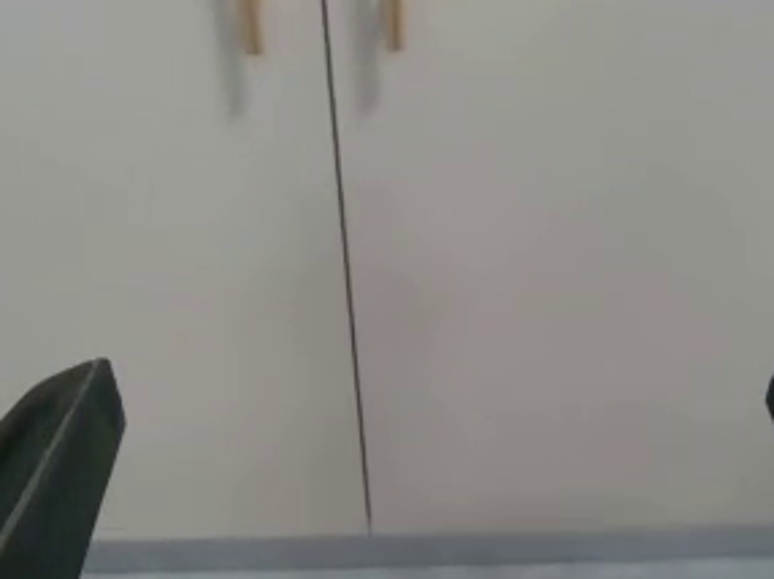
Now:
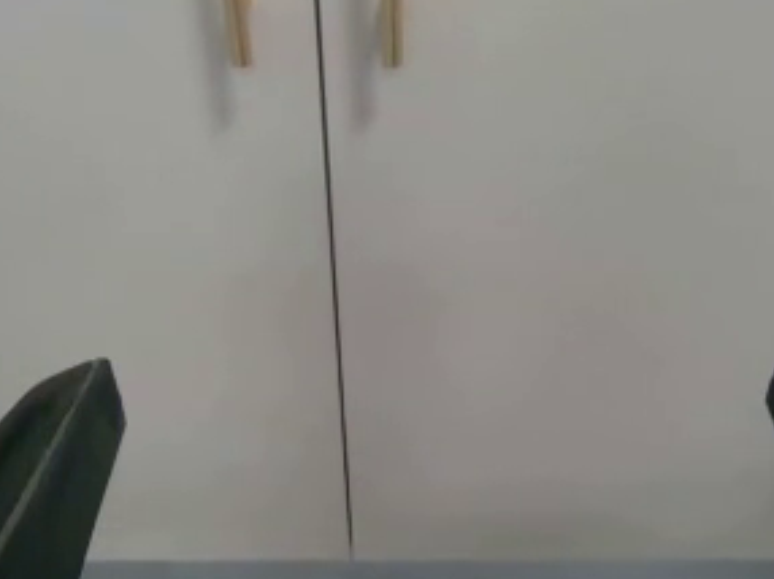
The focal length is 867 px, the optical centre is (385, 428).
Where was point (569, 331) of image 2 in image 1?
[574, 304]
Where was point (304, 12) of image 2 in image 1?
[311, 2]
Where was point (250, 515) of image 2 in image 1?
[272, 493]
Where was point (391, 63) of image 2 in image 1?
[394, 50]
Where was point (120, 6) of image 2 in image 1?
[138, 3]
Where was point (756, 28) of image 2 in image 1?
[743, 4]
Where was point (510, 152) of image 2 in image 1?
[511, 131]
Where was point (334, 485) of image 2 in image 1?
[352, 462]
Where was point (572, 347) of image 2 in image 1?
[578, 320]
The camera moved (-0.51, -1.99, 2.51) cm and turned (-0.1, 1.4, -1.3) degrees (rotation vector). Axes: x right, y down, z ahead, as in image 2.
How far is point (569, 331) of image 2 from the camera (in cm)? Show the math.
Match in image 1: (574, 304)
Lens distortion: small
With the camera's turn undone = (574, 304) rotated by (0.1, -1.4, 1.3) degrees = (555, 307)
Shift in y = 307 - 331 = -24 px
Pixels from centre = 307 - 428 = -121 px
Depth = (focal length * move down - pixels from centre * move ahead) / shift = (867 * (-1.99) - (-121) * 2.51) / (-24) = (-1725.33 - (-303.71)) / (-24) = -1421.62 / (-24) = 59.2 cm
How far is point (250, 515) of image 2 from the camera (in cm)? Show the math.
Match in image 1: (272, 493)
Lens distortion: small
With the camera's turn undone = (272, 493) rotated by (0.1, -1.4, 1.3) degrees = (249, 489)
Shift in y = 489 - 515 = -26 px
Pixels from centre = 489 - 428 = 61 px
Depth = (focal length * move down - pixels from centre * move ahead) / shift = (867 * (-1.99) - 61 * 2.51) / (-26) = (-1725.33 - 153.11) / (-26) = -1878.44 / (-26) = 72.2 cm
